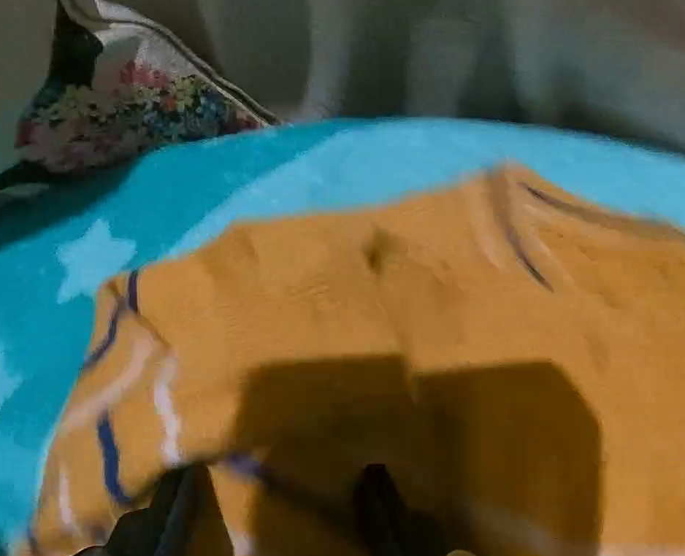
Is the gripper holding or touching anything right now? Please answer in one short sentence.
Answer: The dark gripper tips are over the garment, but it isn't clear whether they are touching it.
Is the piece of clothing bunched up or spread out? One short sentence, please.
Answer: It is spread out mostly flat, with a few creases.
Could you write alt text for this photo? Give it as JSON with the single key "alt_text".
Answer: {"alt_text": "A mustard-orange garment with dark blue and white stripes lies on a bright blue surface with a pale star, with a flower-patterned item behind it and dark gripper tips at the bottom edge."}
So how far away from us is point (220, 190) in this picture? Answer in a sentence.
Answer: Point (220, 190) is at a depth of 0.225 m.
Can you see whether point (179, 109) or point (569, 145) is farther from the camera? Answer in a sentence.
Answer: Ranking point (179, 109) and point (569, 145) by depth, the farther comes out as point (179, 109).
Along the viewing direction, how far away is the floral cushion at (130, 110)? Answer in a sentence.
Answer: The camera sees the floral cushion at (130, 110) at a depth of 0.232 m.
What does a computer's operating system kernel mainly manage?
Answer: Hardware resources and running programs
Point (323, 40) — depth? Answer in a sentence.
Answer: Point (323, 40) is at a depth of 0.230 m.
